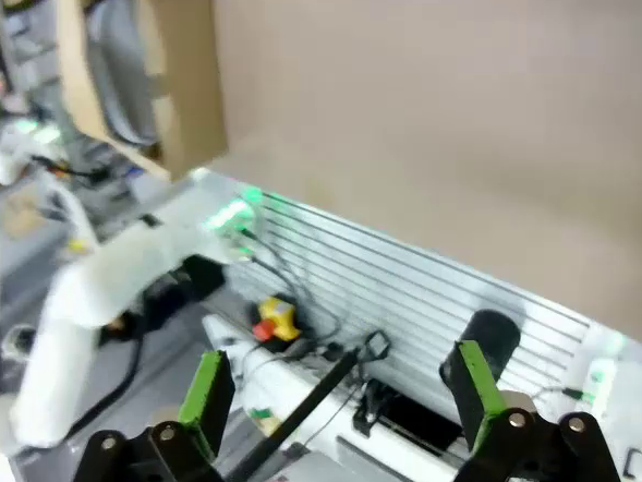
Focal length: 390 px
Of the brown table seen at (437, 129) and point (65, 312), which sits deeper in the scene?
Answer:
point (65, 312)
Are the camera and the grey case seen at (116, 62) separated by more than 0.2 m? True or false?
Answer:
true
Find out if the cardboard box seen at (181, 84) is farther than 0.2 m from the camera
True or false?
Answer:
true
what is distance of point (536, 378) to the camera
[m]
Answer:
0.500 m
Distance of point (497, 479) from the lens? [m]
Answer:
0.072 m
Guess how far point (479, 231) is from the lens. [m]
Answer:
0.298 m
